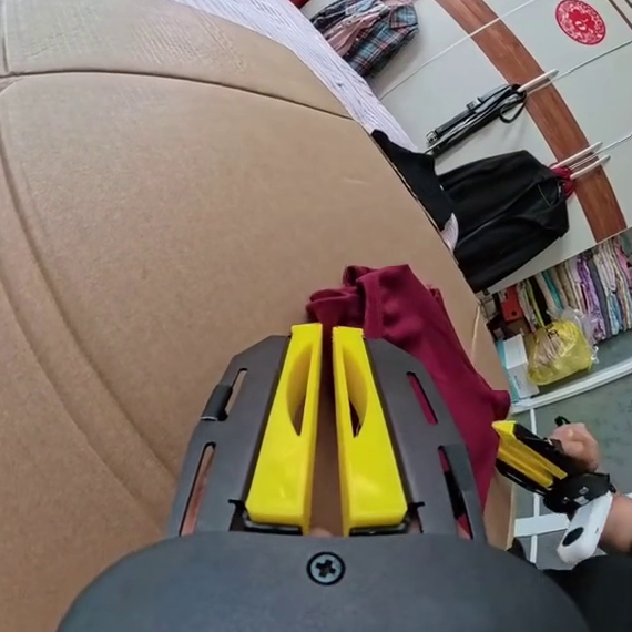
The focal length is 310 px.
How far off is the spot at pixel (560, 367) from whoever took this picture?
191.8 cm
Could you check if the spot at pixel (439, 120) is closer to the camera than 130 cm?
no
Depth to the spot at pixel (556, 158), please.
169.5 cm
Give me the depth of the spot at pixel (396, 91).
205.9 cm
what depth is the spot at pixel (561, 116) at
155.1 cm
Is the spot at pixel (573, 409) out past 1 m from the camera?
yes
